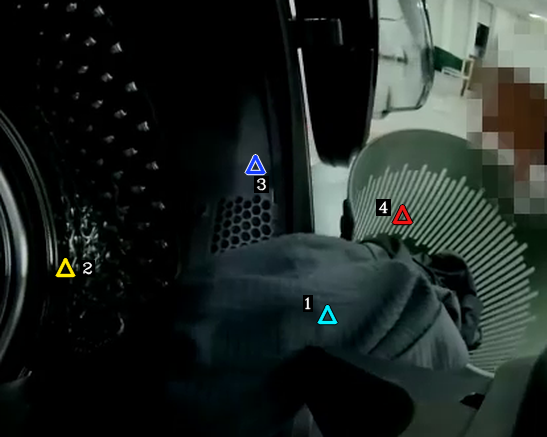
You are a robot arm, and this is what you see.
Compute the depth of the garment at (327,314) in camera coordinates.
Maybe 10.9cm.
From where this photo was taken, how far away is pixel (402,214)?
40.8cm from the camera.
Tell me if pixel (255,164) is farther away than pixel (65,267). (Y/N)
N
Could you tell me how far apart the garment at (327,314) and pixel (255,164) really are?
They're about 10.1cm apart.
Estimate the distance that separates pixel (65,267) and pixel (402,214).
Just about 67.9cm.
